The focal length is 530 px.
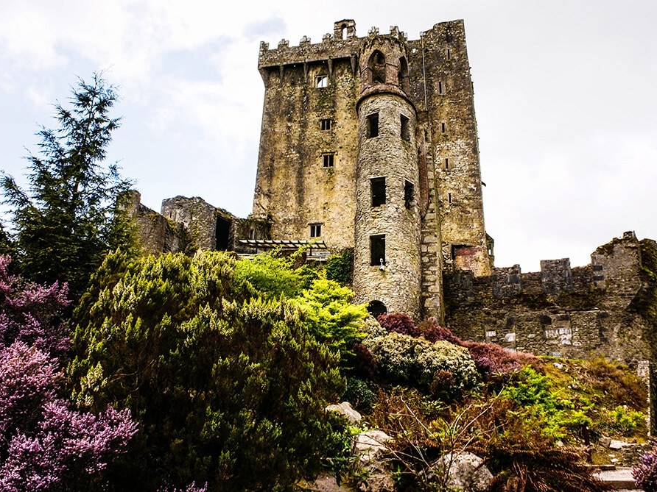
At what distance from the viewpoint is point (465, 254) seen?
95.8ft

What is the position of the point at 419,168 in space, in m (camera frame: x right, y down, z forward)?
(4.31, -3.67, 24.80)

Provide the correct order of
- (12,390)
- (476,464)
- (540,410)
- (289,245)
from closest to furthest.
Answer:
(12,390), (476,464), (540,410), (289,245)

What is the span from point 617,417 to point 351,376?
271 inches

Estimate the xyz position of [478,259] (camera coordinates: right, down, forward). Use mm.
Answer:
(8266, 767, 28783)

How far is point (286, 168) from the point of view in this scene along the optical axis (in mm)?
34111

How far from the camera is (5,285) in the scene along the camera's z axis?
9953mm

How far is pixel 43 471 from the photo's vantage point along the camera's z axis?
21.1 ft

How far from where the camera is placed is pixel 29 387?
725cm

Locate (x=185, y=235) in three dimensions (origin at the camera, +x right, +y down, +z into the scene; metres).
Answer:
(-7.60, -0.55, 28.30)

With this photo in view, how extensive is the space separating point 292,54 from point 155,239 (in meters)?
18.5

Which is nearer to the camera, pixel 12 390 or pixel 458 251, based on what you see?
pixel 12 390

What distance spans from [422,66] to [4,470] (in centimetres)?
3337

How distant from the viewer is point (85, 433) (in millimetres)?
6773

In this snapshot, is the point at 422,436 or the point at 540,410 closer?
the point at 422,436

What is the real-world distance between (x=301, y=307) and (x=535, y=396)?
7.48m

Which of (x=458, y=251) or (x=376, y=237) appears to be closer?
(x=376, y=237)

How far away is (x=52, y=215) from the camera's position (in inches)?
507

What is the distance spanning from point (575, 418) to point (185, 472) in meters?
9.71

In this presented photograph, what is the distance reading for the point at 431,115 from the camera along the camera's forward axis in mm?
33156

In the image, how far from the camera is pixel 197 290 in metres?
9.55

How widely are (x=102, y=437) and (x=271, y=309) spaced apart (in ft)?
11.2

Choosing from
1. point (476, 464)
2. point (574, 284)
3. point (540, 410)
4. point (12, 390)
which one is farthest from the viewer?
point (574, 284)
